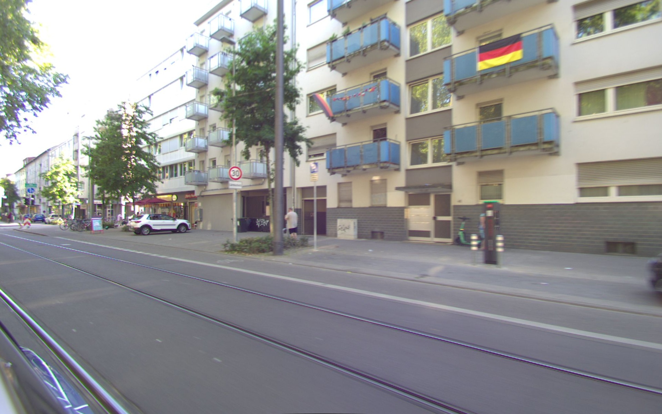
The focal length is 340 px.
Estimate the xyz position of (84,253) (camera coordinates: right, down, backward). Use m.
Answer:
(-9.59, 1.84, -13.65)

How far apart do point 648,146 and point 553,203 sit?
3.01 m

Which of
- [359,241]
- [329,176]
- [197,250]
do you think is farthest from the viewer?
[329,176]

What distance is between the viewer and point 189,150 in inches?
1131

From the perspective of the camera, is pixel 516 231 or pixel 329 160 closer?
pixel 516 231

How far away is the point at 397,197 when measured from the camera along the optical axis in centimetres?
1672

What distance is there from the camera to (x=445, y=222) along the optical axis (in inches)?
603

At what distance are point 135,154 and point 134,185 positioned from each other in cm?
268

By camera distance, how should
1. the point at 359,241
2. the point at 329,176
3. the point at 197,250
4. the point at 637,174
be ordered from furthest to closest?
the point at 329,176, the point at 359,241, the point at 197,250, the point at 637,174

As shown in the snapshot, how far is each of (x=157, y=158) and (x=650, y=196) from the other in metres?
38.1

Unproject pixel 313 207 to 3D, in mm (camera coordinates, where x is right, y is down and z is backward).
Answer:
(-793, 102, -22801)

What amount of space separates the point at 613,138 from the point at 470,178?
15.5ft

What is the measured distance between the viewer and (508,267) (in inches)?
370

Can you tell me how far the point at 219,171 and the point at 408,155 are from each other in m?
14.7

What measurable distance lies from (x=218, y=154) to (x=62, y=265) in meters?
18.3

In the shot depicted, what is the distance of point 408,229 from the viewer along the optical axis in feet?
54.0

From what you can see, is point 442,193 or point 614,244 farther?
point 442,193

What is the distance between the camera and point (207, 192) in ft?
94.2

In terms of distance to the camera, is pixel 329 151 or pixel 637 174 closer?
pixel 637 174

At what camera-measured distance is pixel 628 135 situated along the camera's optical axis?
11057 mm

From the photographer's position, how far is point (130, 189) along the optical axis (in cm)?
2774

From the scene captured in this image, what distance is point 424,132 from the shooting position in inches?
627

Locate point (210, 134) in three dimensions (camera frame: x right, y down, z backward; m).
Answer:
(-8.76, -5.26, -26.13)
